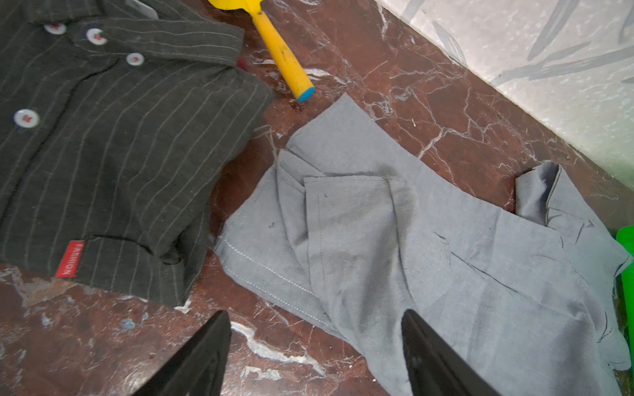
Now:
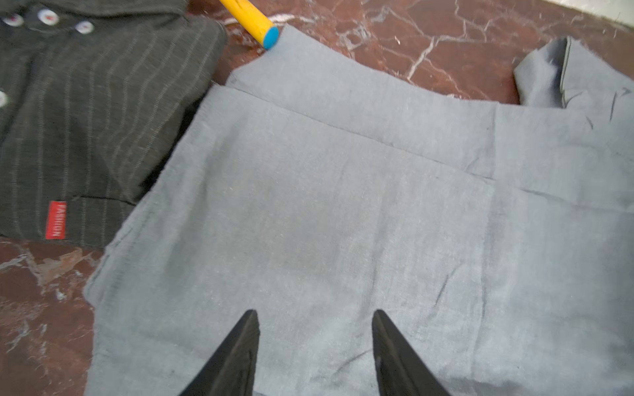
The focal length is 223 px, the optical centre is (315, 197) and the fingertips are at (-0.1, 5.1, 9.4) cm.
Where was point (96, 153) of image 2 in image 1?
[123, 193]
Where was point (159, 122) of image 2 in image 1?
[200, 185]
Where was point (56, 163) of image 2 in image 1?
[82, 202]
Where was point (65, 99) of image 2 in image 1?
[107, 141]
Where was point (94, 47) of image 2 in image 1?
[146, 91]
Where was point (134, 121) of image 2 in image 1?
[173, 175]
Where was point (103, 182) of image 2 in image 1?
[123, 222]
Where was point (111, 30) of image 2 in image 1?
[162, 70]
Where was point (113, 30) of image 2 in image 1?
[164, 70]
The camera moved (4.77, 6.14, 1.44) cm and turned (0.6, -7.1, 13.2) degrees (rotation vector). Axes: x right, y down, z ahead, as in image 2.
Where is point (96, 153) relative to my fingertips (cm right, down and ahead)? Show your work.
Match in image 1: (123, 193)
Lens distortion: small
With the camera's turn undone = (123, 193) rotated by (-0.6, 7.1, -13.2) degrees = (170, 233)
Shift in y = 233 - 153 = 80 px
Pixels from centre = 233 - 197 = 36 px
Depth = (focal length * move down - pixels from centre * move ahead) / shift = (223 * 6.14 - 36 * 1.44) / 80 = (1369.22 - 51.84) / 80 = 1317.38 / 80 = 16.5 cm
Right of the camera: about -16.3 cm
Down from the camera: about -3.0 cm
Offset = (right, down, depth) - fingertips = (-16.3, -3.0, 16.5) - (-0.1, 5.1, 9.4) = (-16.2, -8.1, 7.1) cm
Would closing now pinch that exact spot? no
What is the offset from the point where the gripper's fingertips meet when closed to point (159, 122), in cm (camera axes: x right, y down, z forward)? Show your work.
Match in image 1: (200, 185)
Lens distortion: small
With the camera's turn undone = (200, 185) rotated by (-0.6, 7.1, -13.2) degrees = (233, 210)
Shift in y = 210 - 122 = 88 px
Pixels from centre = 210 - 197 = 13 px
Depth = (focal length * move down - pixels from centre * move ahead) / shift = (223 * 6.14 - 13 * 1.44) / 88 = (1369.22 - 18.72) / 88 = 1350.5 / 88 = 15.3 cm
Right of the camera: about -10.8 cm
Down from the camera: about -4.8 cm
Offset = (right, down, depth) - fingertips = (-10.8, -4.8, 15.3) - (-0.1, 5.1, 9.4) = (-10.7, -9.9, 5.9) cm
Would closing now pinch that exact spot? no
